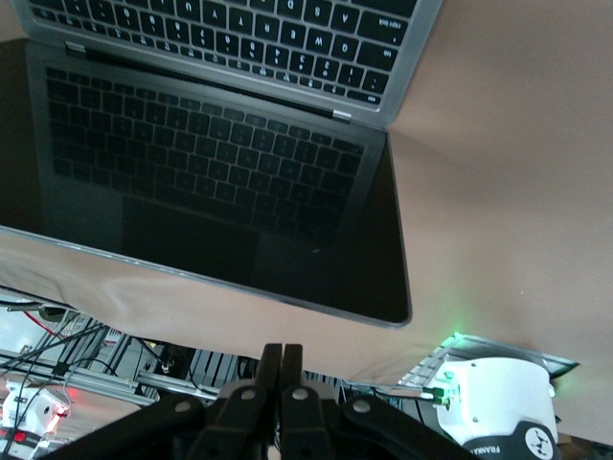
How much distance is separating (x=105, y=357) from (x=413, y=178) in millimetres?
1300

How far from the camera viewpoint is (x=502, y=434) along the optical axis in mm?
492

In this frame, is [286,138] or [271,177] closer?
[271,177]

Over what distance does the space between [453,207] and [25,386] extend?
1391 mm

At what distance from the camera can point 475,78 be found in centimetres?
27.1

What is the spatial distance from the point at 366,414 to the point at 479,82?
25.9cm

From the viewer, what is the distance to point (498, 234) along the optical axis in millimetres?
381

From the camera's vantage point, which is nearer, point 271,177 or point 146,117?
point 271,177

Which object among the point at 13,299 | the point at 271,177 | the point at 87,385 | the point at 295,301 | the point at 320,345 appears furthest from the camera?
the point at 87,385

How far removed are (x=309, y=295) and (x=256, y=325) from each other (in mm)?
475

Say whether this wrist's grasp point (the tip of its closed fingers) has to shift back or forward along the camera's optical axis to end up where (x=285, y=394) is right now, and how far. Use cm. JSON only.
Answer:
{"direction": "back", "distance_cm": 4.7}

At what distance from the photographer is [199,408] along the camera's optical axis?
11.4 centimetres

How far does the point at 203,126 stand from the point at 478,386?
52.7 cm

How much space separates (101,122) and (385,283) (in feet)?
0.620

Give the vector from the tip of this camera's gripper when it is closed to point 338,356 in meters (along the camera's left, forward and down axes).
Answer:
(-0.063, 0.482, 0.157)

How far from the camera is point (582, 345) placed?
1.674 feet

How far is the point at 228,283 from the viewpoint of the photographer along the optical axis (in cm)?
15.1

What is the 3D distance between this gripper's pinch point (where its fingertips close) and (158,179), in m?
0.112

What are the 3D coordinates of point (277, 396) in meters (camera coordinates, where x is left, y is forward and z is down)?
(0.011, 0.125, 0.056)

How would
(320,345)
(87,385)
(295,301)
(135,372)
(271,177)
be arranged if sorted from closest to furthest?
(295,301) → (271,177) → (320,345) → (87,385) → (135,372)

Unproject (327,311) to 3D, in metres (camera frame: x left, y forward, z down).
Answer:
(-0.007, 0.153, 0.033)

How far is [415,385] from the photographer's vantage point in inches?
27.26

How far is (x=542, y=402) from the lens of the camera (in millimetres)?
529

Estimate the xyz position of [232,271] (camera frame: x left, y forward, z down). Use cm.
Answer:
(3.2, 15.5, 1.7)

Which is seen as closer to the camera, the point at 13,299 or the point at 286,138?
the point at 286,138

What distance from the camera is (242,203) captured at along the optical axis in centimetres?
19.0

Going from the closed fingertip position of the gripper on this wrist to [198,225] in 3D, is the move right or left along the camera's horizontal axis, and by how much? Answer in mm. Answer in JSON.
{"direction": "left", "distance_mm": 40}
